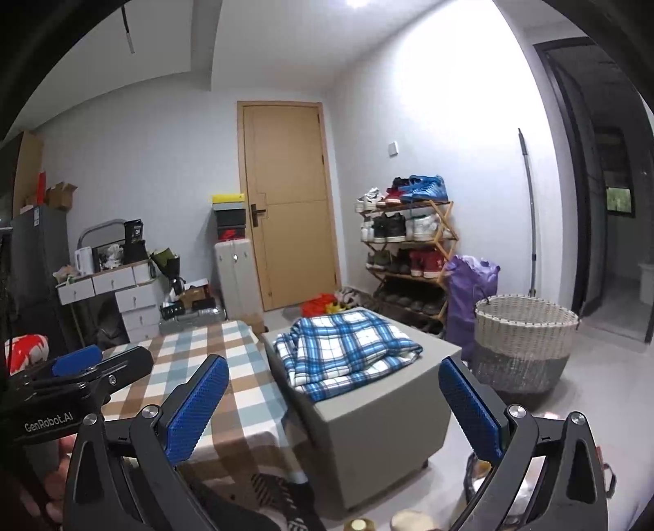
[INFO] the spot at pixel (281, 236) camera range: 209 centimeters
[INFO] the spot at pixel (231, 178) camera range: 182 centimeters
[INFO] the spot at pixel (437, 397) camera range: 46 centimeters
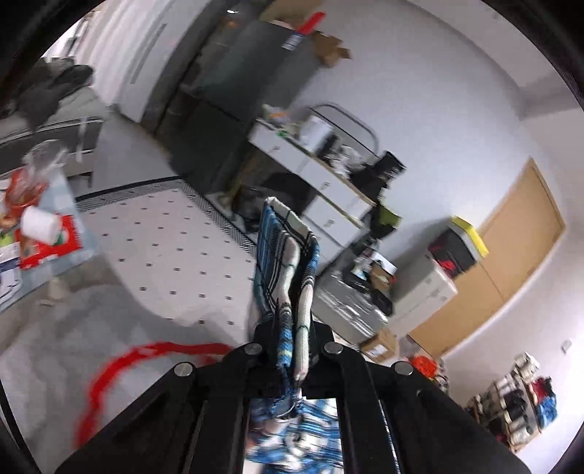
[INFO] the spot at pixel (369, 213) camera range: 138 centimeters
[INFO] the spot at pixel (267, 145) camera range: 122 centimeters
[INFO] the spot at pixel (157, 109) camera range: 139 centimeters
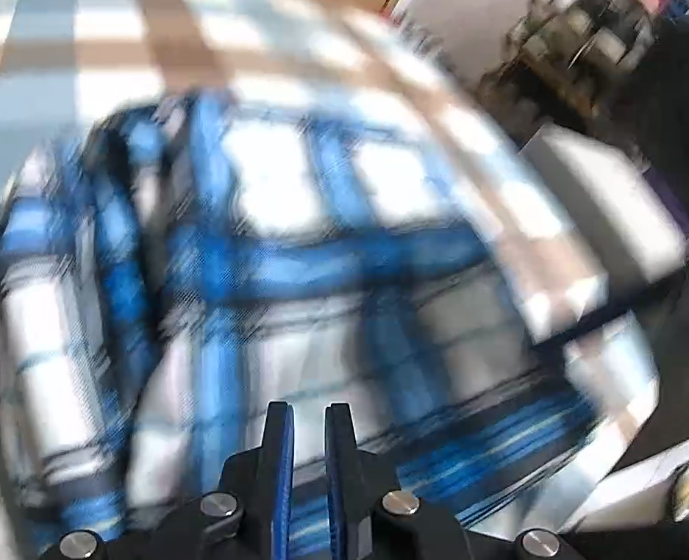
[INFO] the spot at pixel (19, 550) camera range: 12 centimeters
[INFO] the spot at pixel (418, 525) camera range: 7 centimeters
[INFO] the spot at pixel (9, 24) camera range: 27 centimeters
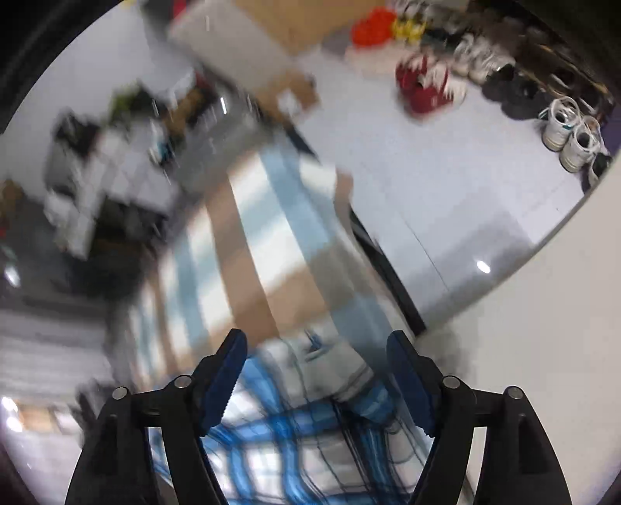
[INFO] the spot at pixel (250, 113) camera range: 73 centimeters
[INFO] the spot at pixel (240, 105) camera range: 71 centimeters
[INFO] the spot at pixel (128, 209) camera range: 113 centimeters
